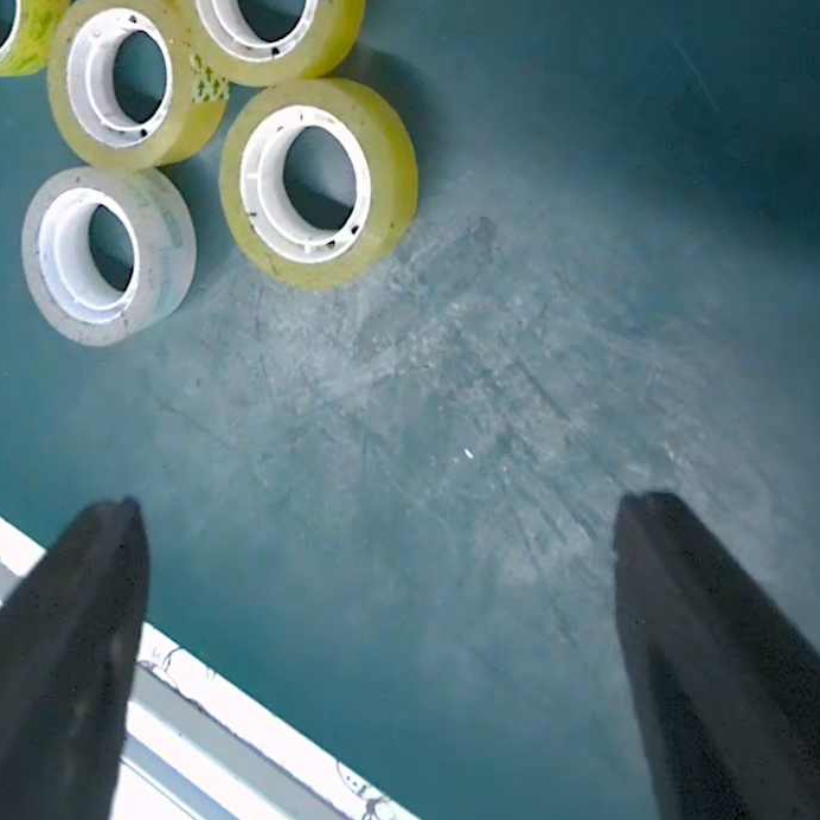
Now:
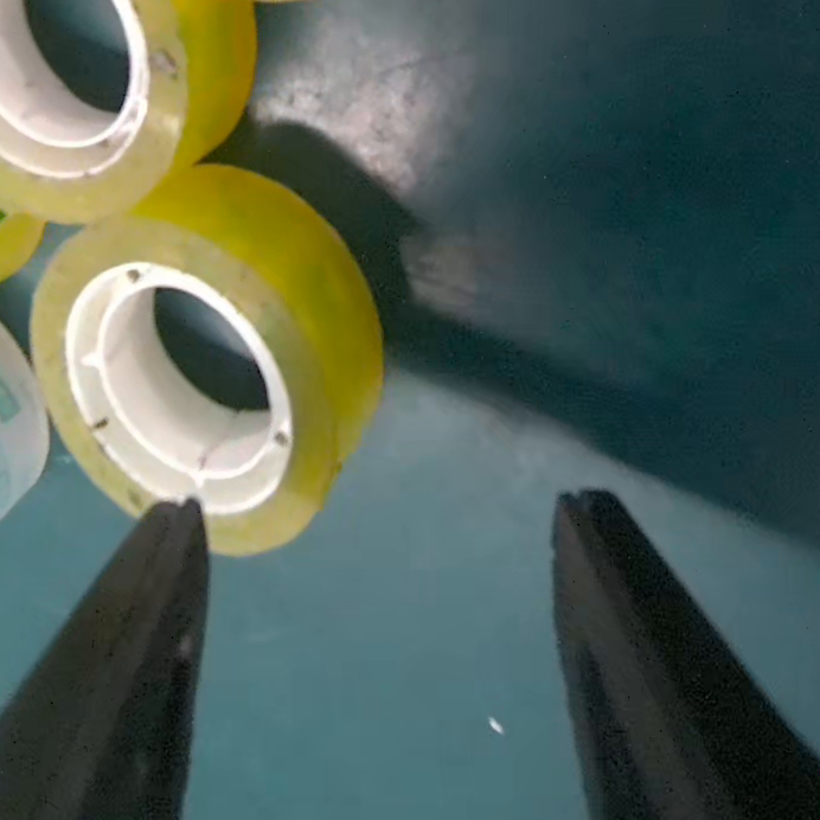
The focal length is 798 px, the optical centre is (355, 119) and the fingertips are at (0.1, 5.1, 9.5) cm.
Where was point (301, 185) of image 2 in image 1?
[379, 87]
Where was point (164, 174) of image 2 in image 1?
[317, 58]
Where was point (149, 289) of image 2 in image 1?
[298, 128]
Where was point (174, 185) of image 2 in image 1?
[321, 68]
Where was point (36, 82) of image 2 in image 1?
[239, 23]
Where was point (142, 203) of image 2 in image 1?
[304, 72]
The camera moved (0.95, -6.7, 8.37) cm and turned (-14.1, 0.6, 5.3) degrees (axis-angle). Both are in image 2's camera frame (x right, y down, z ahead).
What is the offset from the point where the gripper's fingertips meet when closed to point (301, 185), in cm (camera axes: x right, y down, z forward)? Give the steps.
In image 1: (379, 87)
Lens distortion: small
Without the rotation = (379, 87) rotated by (14.1, -0.6, -5.3) degrees = (359, -117)
Parallax in y = -117 - 185 = -302 px
Pixels from centre = -117 - 119 = -236 px
Depth = (focal length * move down - pixels from centre * move ahead) / parallax = (798 * (-6.7) - (-236) * 8.37) / (-302) = (-5346.6 - (-1975.32)) / (-302) = -3371.28 / (-302) = 11.2 cm
Right of the camera = (x - centre x) * depth / focal length = (301 - 355) * 11.2 / 798 = -0.8 cm
Down from the camera = (y - centre y) * depth / focal length = (185 - 119) * 11.2 / 798 = 0.9 cm
Offset = (right, down, depth) - fingertips = (-0.8, 0.9, 11.2) - (0.1, 5.1, 9.5) = (-0.9, -4.2, 1.7) cm
Between the fingers? no
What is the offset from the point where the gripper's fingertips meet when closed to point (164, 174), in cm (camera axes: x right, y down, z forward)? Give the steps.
In image 1: (317, 58)
Lens distortion: small
Without the rotation = (317, 58) rotated by (14.1, -0.6, -5.3) degrees = (291, -143)
Parallax in y = -143 - 174 = -317 px
Pixels from centre = -143 - 119 = -262 px
Depth = (focal length * move down - pixels from centre * move ahead) / parallax = (798 * (-6.7) - (-262) * 8.37) / (-317) = (-5346.6 - (-2192.94)) / (-317) = -3153.66 / (-317) = 9.9 cm
Right of the camera = (x - centre x) * depth / focal length = (164 - 355) * 9.9 / 798 = -2.4 cm
Down from the camera = (y - centre y) * depth / focal length = (174 - 119) * 9.9 / 798 = 0.7 cm
Offset = (right, down, depth) - fingertips = (-2.4, 0.7, 9.9) - (0.1, 5.1, 9.5) = (-2.5, -4.4, 0.4) cm
Between the fingers? no
